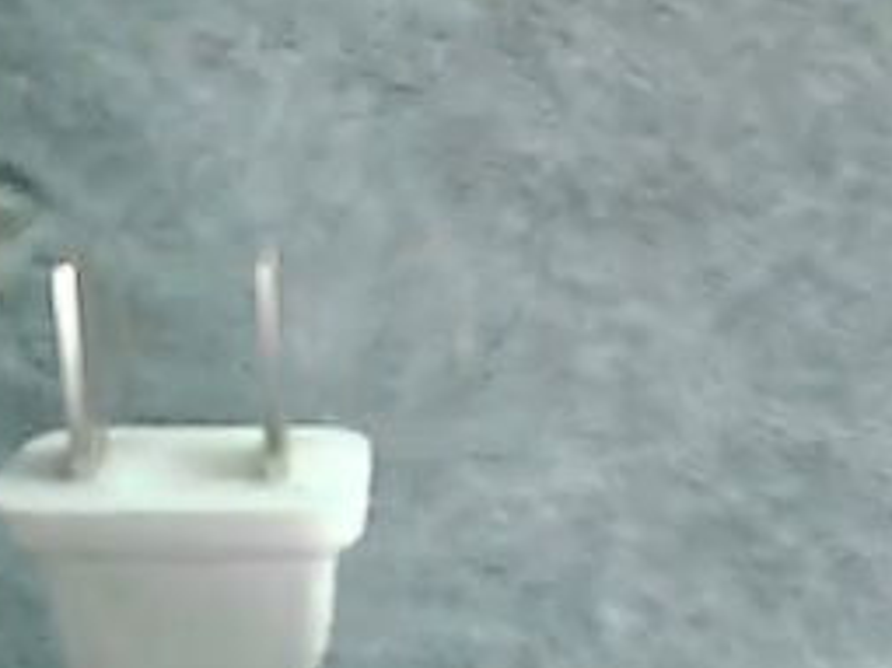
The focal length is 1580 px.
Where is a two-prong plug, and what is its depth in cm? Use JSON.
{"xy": [176, 533], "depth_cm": 11.6}
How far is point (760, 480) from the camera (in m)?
0.241
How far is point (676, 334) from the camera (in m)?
0.249
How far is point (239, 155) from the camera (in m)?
0.245
